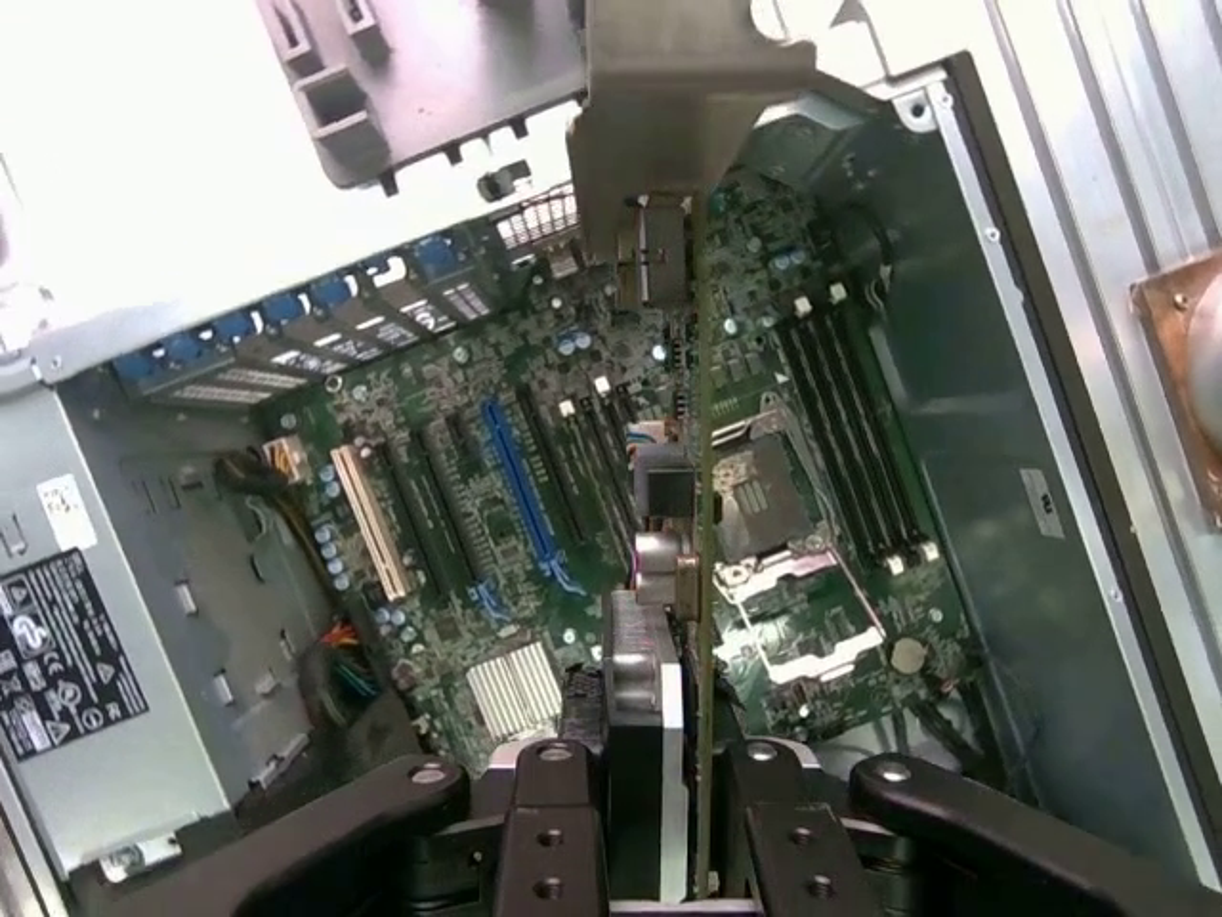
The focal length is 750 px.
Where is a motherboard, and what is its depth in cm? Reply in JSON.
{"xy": [461, 467], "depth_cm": 40.9}
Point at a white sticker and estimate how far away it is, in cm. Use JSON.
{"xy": [65, 511], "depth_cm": 26.2}
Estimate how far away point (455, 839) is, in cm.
9.4
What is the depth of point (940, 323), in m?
0.325
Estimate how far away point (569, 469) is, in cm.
41.0
